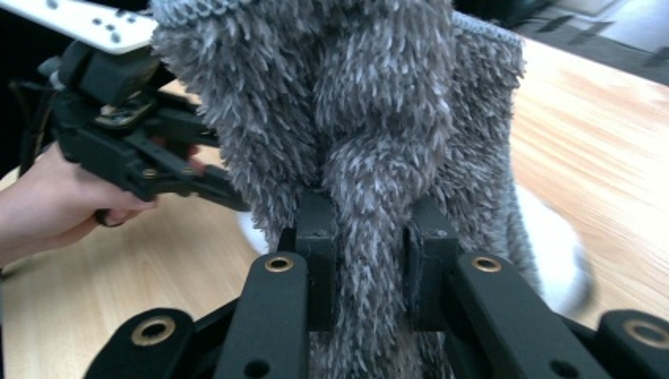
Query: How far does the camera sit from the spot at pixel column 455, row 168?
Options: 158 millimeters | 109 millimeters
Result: 109 millimeters
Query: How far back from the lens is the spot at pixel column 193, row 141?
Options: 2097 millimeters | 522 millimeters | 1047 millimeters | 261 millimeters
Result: 261 millimeters
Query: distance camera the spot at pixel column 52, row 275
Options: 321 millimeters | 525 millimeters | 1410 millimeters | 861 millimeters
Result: 321 millimeters
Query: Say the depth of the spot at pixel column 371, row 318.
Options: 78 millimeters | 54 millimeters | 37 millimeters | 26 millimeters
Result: 78 millimeters
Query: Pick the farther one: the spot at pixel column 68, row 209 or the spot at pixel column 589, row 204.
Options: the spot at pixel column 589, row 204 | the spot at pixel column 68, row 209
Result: the spot at pixel column 589, row 204
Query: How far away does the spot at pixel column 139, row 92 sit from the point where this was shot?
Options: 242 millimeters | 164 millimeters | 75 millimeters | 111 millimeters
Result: 242 millimeters
